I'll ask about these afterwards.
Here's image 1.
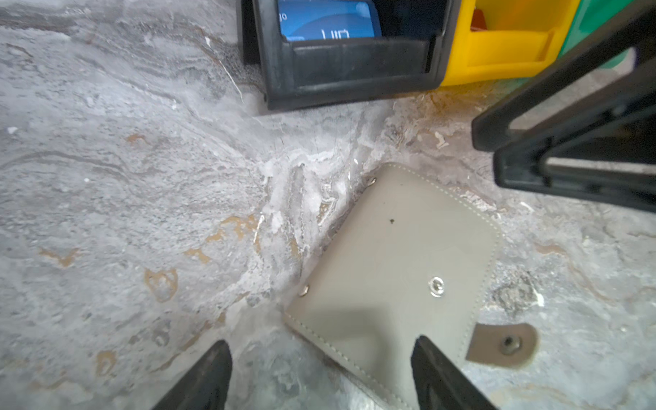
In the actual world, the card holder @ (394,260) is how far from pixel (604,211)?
0.236 meters
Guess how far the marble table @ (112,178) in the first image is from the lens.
0.121 meters
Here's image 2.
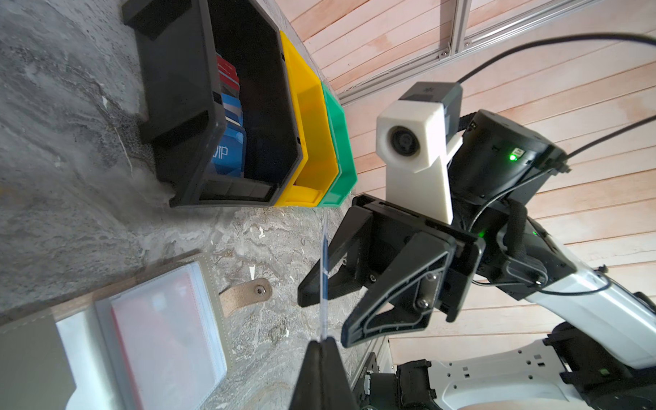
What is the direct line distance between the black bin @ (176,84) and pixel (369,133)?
0.762 meters
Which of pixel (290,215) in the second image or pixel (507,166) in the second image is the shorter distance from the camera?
Pixel (507,166) in the second image
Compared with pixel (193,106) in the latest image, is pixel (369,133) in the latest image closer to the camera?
No
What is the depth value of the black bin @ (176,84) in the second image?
0.177 meters
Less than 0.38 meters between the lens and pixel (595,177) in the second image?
No
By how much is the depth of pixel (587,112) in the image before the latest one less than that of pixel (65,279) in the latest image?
0.051 meters
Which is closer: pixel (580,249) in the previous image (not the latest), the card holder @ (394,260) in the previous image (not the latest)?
The card holder @ (394,260) in the previous image (not the latest)
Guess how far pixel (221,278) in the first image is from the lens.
0.119 meters
